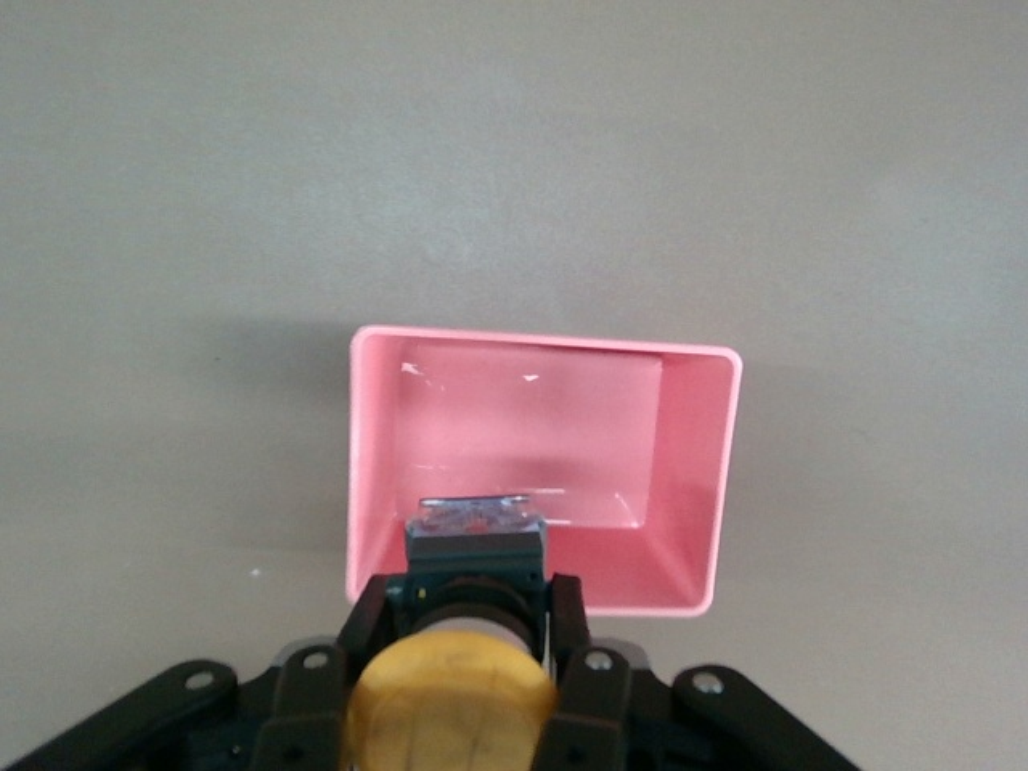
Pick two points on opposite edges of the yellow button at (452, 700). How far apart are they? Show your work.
True span ≈ 3.6 cm
Opposite edges: (349, 700), (554, 700)
Apparent span = 554 - 349 = 205 px
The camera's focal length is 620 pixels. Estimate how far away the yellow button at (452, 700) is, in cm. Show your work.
Distance from the camera = focal length · true span / apparent span = 620 · 3.6 / 205 = 10.9 cm
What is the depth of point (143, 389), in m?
0.285
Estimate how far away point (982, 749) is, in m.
0.360
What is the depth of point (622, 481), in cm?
31.1
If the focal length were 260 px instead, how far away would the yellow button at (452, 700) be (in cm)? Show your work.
Distance from the camera = focal length · true span / apparent span = 260 · 3.6 / 205 = 4.6 cm
